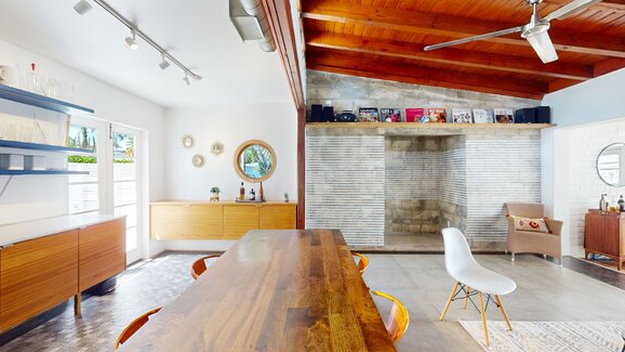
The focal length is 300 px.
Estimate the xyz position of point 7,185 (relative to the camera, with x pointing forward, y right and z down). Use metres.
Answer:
(2.83, -2.81, 0.09)

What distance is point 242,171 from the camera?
214 inches

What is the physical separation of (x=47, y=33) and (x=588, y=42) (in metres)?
5.48

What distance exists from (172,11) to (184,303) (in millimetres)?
2161

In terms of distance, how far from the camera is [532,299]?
324 centimetres

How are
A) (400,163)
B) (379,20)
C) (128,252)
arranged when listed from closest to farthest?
1. (379,20)
2. (128,252)
3. (400,163)

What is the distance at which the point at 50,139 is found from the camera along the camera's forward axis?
128 inches

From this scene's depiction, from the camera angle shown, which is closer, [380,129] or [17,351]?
[17,351]

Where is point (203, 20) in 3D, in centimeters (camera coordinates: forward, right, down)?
(250, -90, -129)

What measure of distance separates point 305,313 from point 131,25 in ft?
8.67

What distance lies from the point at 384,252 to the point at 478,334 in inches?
100

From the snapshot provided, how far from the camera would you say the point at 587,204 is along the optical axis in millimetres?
5320

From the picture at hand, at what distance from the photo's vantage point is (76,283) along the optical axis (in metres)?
2.93

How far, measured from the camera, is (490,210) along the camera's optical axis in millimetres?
5037

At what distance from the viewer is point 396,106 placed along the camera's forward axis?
5.18 meters

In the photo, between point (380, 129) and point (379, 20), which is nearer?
point (379, 20)

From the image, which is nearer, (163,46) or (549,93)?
(163,46)

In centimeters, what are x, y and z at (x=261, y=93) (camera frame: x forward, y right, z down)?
(477, -81, -130)

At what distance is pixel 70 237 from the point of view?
9.36 ft

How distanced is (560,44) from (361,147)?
2.80 metres

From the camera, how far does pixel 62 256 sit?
2755mm

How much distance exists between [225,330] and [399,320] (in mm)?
759

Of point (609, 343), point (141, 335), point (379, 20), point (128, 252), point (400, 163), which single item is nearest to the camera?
point (141, 335)
